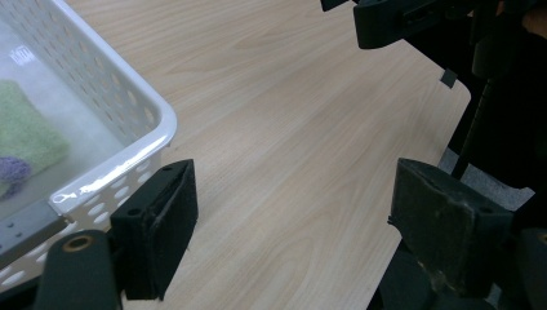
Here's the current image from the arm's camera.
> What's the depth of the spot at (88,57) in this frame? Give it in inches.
6.5
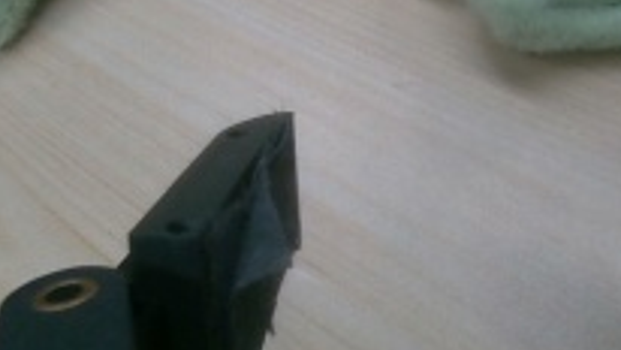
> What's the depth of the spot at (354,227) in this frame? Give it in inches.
5.8
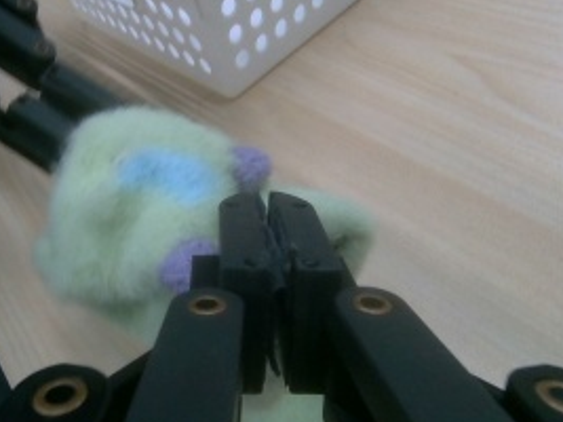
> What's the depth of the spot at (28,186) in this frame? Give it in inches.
9.8
